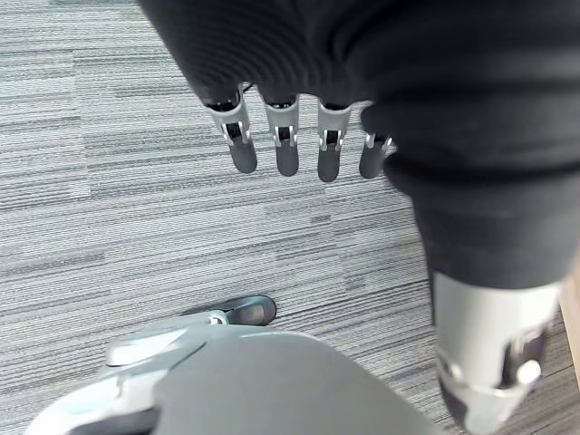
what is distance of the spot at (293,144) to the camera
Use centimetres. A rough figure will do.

18 centimetres

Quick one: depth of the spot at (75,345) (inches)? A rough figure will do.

18 inches

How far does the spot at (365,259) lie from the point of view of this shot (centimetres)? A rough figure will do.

55 centimetres

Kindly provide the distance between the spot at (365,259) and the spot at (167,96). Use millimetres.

473 millimetres

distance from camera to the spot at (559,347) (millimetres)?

634 millimetres

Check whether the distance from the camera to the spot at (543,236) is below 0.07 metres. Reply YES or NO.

YES

